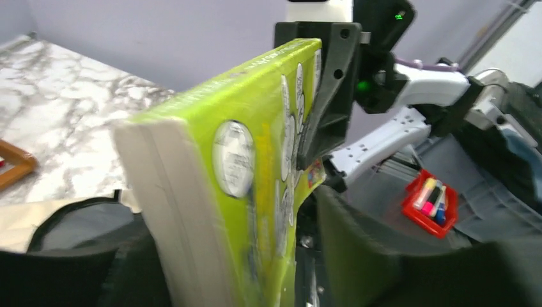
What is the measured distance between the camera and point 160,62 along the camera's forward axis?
766mm

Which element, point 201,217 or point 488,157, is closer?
point 201,217

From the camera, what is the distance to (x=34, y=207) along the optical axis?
390mm

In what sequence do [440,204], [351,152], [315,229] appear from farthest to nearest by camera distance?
[440,204]
[315,229]
[351,152]

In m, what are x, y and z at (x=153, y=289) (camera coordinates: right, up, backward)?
(-0.036, -0.040, -0.082)

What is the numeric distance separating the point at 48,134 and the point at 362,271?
25.43 inches

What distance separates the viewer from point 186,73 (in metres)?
0.783

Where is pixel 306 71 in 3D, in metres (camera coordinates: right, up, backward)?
(0.022, 0.057, -0.187)

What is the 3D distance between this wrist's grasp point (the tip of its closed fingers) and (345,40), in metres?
0.146

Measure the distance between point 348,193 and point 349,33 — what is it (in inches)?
23.21

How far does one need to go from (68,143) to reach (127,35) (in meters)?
0.354

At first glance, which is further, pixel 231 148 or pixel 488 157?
pixel 488 157

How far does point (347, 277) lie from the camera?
89mm

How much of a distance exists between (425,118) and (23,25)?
0.974 meters

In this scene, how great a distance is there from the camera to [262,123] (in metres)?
0.115

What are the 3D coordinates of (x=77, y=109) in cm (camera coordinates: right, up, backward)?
(-42.7, 10.2, -59.4)

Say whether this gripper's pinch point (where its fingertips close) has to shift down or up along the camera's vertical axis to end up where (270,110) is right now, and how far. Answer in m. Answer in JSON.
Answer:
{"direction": "up", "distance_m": 0.040}

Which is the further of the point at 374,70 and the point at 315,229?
the point at 315,229

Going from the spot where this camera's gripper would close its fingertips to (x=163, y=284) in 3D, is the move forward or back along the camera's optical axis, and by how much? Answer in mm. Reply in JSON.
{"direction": "back", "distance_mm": 59}

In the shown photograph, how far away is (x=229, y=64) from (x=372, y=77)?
51.0 centimetres

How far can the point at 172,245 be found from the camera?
8.3cm

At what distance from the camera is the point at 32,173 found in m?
0.464

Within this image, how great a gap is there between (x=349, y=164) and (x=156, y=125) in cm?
50.7

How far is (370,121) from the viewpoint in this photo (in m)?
0.830

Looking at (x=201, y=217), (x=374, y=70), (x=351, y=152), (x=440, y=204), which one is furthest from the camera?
(x=440, y=204)

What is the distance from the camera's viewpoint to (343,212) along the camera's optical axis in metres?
0.103

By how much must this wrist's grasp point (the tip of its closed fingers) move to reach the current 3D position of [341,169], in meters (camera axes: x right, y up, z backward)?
(0.139, -0.007, -0.392)
